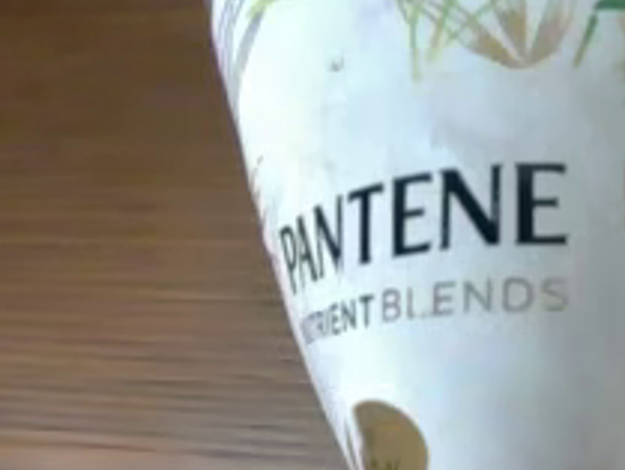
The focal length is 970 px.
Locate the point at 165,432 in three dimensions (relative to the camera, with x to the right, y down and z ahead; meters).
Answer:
(-0.022, 0.030, 0.156)

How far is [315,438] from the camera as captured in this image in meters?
0.143

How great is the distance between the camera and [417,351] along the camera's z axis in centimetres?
7.1

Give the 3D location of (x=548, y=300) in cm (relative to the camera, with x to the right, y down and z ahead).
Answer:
(1.7, 0.5, 6.8)

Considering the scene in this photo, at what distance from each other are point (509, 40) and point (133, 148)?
0.086 meters

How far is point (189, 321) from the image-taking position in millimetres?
149

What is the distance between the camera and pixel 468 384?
69 mm

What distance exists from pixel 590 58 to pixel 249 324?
8.5 centimetres

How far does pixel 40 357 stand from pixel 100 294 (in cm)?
1.7

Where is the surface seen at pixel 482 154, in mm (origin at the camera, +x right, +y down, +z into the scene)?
(12, -6, 70)

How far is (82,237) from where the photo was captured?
155 millimetres

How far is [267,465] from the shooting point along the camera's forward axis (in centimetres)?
14.8

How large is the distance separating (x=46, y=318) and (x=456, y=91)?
10.6 centimetres

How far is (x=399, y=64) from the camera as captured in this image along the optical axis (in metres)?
0.074

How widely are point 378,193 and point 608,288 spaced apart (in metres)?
0.018

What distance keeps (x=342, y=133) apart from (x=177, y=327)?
81mm

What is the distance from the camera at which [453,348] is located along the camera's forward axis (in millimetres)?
69

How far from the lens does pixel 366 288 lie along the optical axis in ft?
0.241
